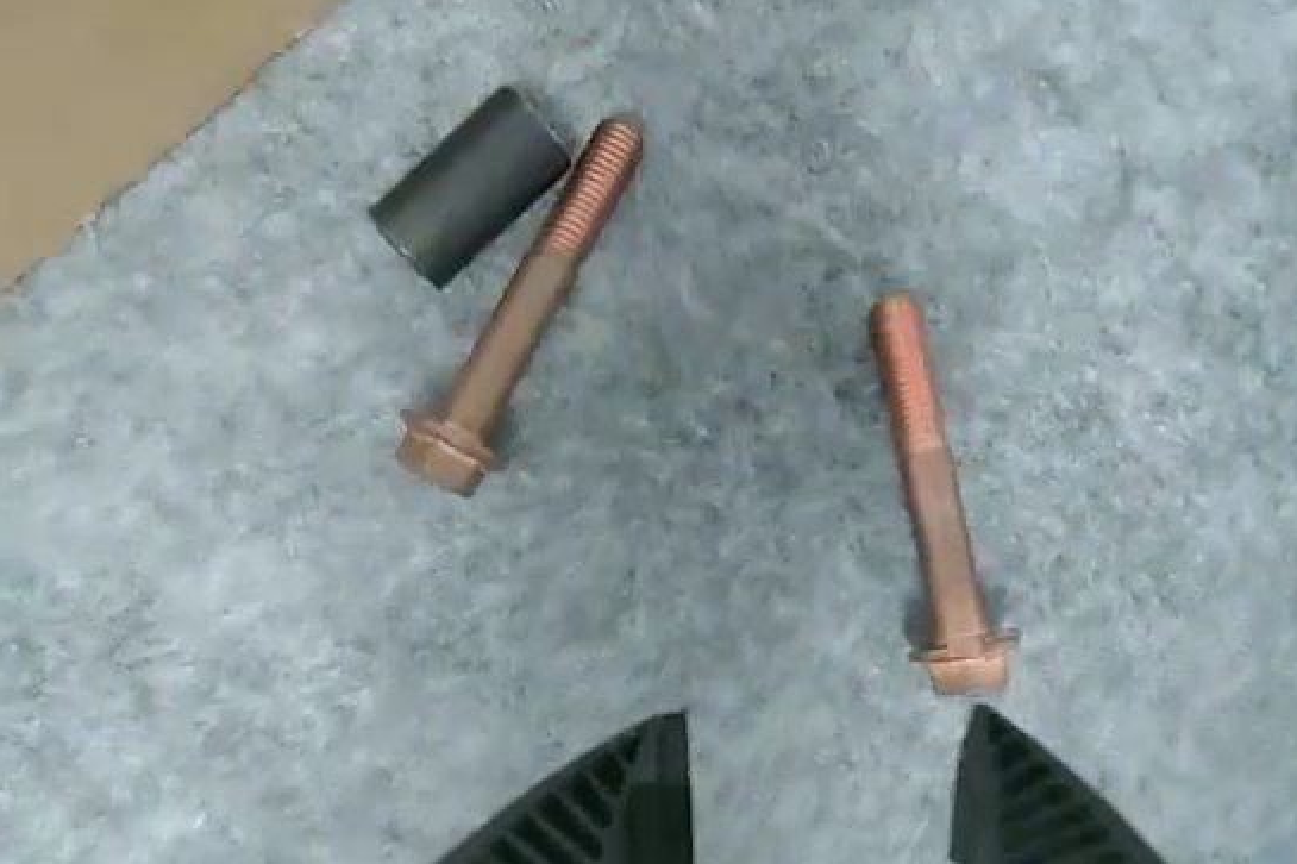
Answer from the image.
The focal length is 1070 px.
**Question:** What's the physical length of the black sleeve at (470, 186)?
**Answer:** That's around 34 millimeters.

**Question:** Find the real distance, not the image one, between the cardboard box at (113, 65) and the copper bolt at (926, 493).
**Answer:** Somewhere around 155 millimeters.

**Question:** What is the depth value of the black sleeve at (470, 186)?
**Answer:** Its depth is about 188 millimeters.

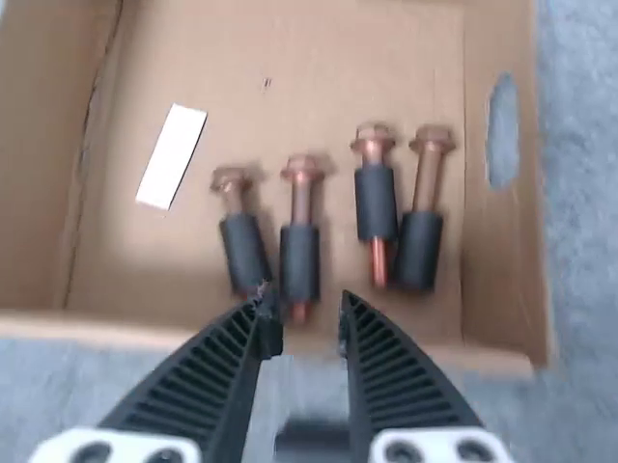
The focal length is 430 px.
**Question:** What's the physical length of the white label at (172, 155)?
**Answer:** That's around 53 millimeters.

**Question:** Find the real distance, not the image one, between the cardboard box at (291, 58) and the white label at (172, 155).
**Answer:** Somewhere around 79 millimeters.

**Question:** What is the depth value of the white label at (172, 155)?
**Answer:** Its depth is about 214 millimeters.

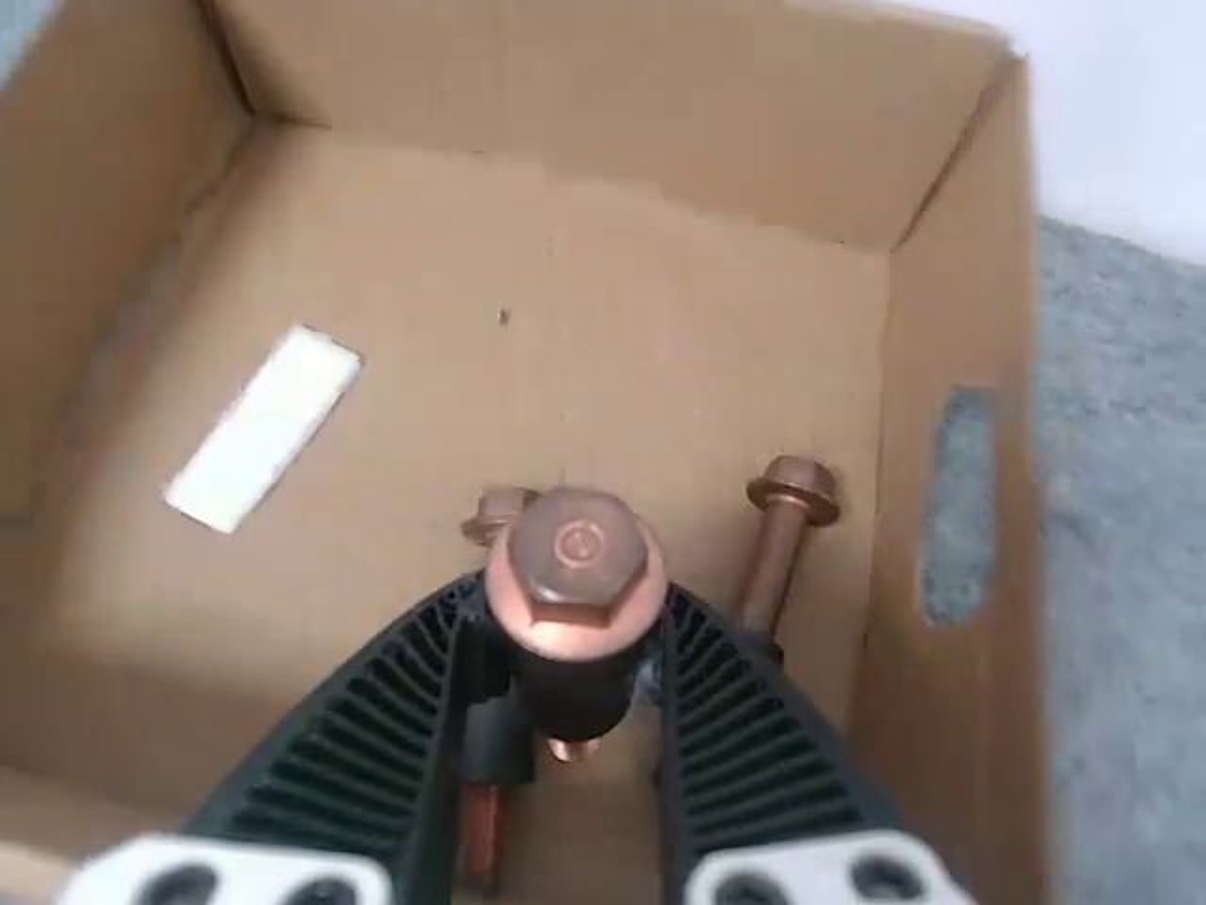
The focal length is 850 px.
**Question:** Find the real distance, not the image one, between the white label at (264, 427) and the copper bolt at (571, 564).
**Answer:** Somewhere around 120 millimeters.

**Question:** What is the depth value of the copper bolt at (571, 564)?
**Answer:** Its depth is about 105 millimeters.

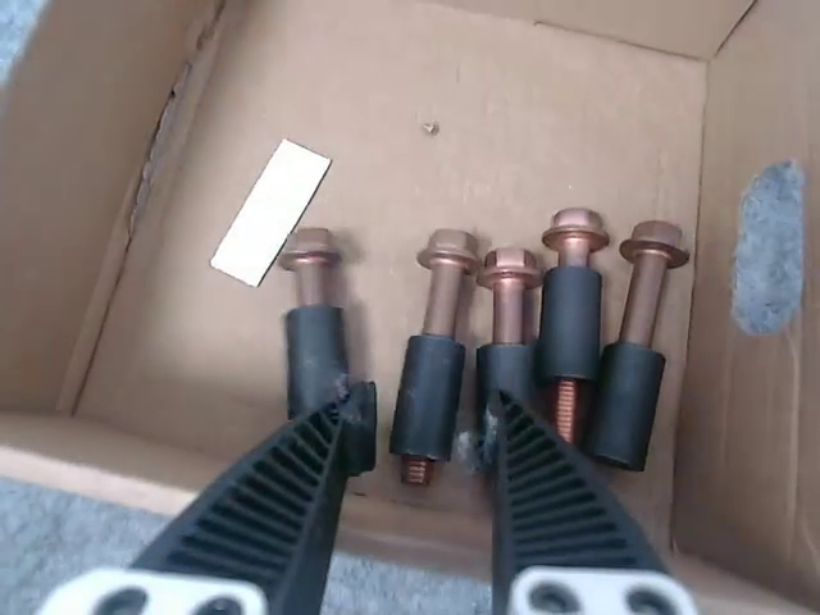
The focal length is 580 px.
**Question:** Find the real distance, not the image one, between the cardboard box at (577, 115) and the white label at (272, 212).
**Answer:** Somewhere around 112 millimeters.

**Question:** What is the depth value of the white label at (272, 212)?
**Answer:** Its depth is about 188 millimeters.

